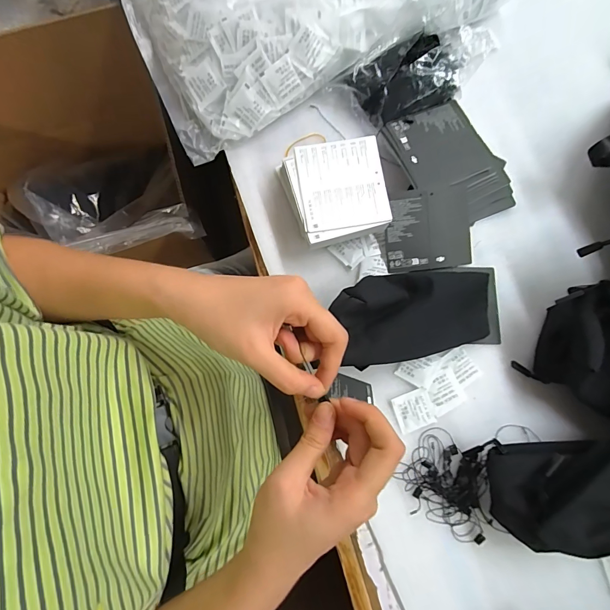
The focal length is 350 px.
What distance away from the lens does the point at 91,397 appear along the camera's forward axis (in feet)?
0.822

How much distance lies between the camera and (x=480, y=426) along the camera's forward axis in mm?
379

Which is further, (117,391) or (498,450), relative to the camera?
(498,450)

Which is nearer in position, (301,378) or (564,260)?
(301,378)

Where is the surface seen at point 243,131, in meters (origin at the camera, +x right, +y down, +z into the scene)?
(-0.074, -0.210, 0.428)

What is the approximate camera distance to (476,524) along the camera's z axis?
35.9 centimetres

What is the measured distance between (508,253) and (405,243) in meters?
0.131

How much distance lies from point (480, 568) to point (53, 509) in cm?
38.0

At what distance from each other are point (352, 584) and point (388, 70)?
57.1 centimetres

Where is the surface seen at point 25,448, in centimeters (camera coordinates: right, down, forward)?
(-15.7, 8.1, 19.7)

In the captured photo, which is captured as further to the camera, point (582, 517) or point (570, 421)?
point (570, 421)

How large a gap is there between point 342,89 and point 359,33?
0.194 feet

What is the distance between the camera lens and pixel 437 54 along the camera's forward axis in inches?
16.10

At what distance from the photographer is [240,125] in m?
0.423

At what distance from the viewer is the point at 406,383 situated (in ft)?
1.260

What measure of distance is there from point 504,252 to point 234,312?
35.4 cm

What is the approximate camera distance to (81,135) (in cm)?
94.8

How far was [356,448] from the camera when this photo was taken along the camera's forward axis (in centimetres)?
22.7

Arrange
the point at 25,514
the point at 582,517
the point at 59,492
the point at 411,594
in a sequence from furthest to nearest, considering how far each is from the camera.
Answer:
the point at 411,594
the point at 582,517
the point at 59,492
the point at 25,514

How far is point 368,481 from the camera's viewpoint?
0.203 m

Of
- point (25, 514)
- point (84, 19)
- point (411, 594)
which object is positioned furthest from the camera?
point (84, 19)

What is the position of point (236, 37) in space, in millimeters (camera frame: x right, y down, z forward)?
(-76, -298, 394)

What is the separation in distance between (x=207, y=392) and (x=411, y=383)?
215 mm
